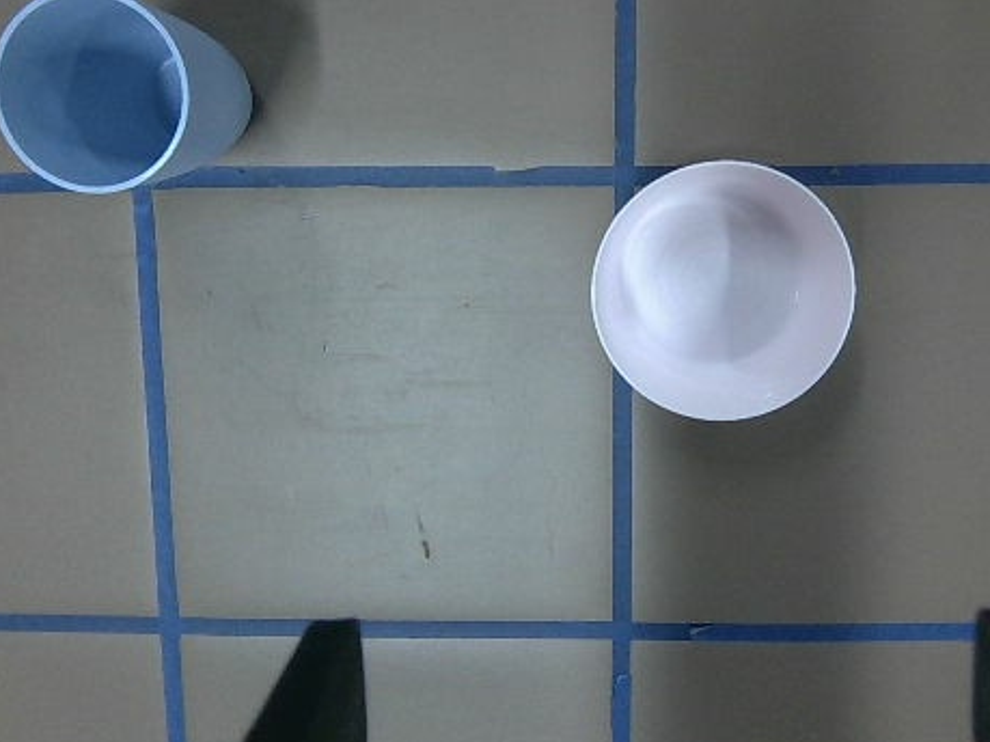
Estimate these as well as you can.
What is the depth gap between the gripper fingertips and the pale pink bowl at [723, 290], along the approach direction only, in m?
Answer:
About 0.334 m
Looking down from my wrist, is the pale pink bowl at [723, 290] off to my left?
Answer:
No
